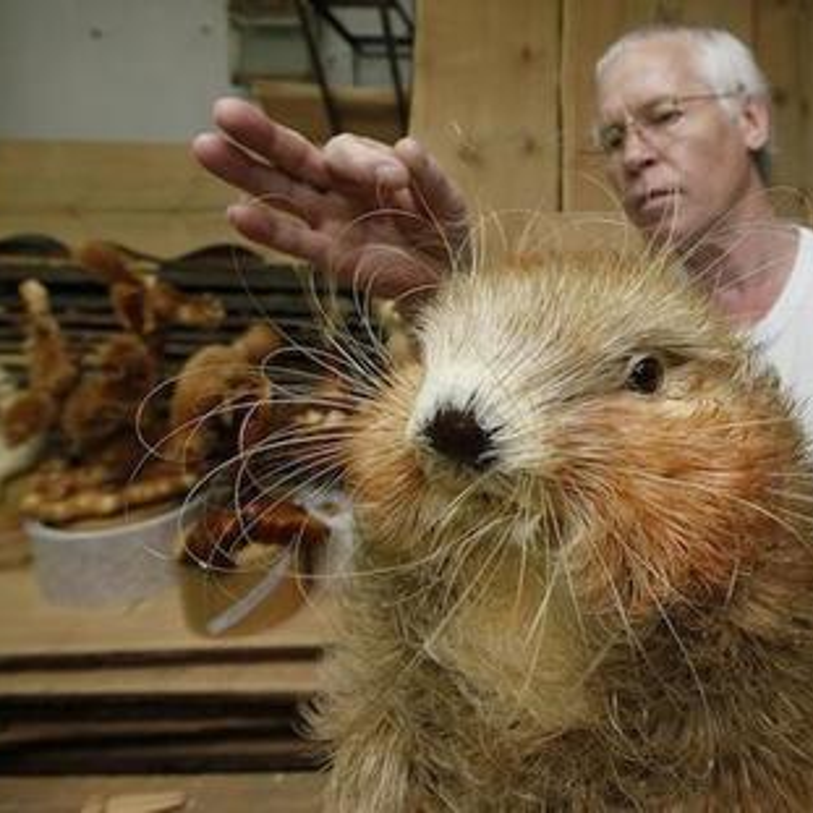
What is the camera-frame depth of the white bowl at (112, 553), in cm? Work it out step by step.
Opposite edges: (25, 531), (200, 506)
Real size across the line of sight ~ 30.0 cm
Apparent size = sqrt((200 - 25)**2 + (531 - 506)**2) = 177 px
Focal length ~ 720 px
Depth = focal length * real size / apparent size = 720 * 30.0 / 177 = 122.0 cm
